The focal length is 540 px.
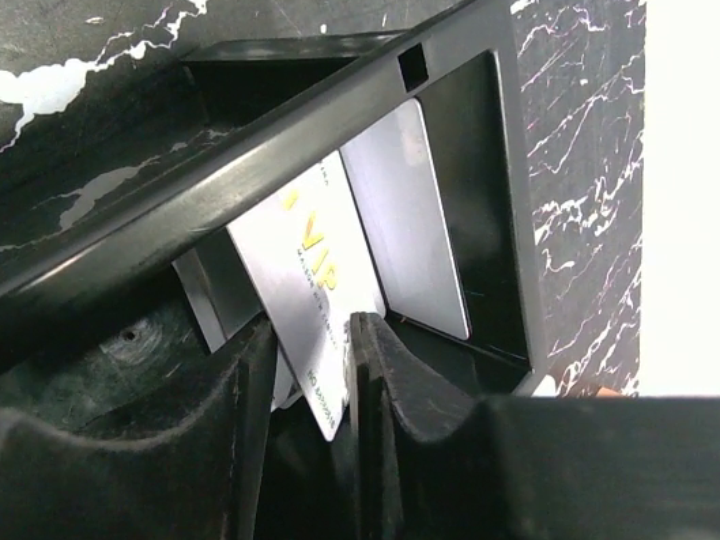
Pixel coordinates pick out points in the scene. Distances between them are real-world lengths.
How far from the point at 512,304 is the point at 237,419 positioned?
0.10 metres

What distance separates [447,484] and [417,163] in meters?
0.11

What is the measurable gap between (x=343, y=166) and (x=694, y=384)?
526 mm

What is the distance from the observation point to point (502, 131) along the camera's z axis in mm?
123

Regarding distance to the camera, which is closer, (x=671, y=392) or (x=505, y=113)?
(x=505, y=113)

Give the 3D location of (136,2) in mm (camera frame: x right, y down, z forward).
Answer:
(-57, -69, 132)

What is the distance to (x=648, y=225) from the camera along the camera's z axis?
46.5 cm

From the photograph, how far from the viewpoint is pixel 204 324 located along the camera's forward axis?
16.3 centimetres

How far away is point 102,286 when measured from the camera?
0.07 m

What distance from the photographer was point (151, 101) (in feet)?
0.46

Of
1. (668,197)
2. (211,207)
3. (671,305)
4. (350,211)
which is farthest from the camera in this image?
(671,305)

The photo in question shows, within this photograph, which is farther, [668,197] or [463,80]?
[668,197]

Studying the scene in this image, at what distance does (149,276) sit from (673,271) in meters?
0.51

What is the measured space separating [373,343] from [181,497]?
0.06 m

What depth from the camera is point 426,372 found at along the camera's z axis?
0.10m

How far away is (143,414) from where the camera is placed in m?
0.07

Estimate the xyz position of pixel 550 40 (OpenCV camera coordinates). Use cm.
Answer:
(9.8, -11.8, 27.5)

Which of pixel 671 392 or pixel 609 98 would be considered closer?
pixel 609 98

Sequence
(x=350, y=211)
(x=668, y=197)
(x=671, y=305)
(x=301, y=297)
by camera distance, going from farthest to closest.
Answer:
1. (x=671, y=305)
2. (x=668, y=197)
3. (x=350, y=211)
4. (x=301, y=297)

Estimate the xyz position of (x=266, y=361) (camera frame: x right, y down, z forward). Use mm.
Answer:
(-22, 21, 124)

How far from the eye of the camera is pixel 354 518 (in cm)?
15.0

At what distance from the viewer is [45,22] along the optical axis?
0.12 metres

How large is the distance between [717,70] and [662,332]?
0.26 meters
